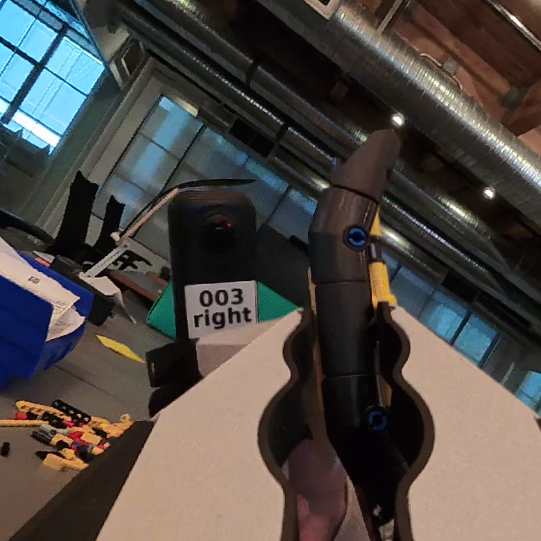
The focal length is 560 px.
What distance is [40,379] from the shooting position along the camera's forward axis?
2.194 ft

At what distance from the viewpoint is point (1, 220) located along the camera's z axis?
1.69 m

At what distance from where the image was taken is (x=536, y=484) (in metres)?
0.07

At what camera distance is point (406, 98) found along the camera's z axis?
397.8 cm

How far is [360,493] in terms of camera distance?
5.31 inches

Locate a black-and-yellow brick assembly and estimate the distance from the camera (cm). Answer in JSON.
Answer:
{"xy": [348, 311], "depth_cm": 14.0}

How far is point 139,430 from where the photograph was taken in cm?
9.4
